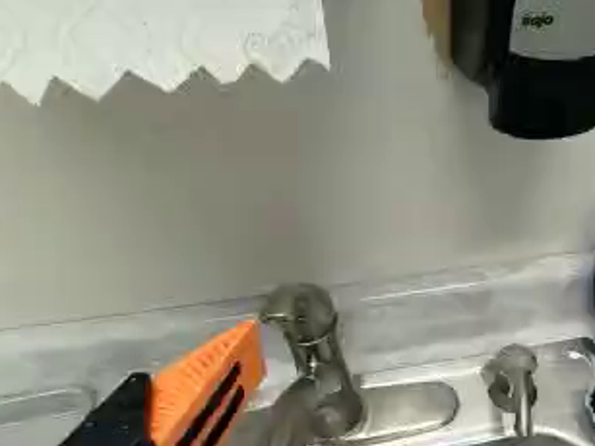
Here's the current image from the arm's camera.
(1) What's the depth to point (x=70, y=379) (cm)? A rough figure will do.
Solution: roughly 59cm
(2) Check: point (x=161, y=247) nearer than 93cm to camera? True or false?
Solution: true
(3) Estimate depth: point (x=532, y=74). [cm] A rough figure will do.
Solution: roughly 27cm
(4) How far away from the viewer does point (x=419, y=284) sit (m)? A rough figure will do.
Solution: roughly 0.51m
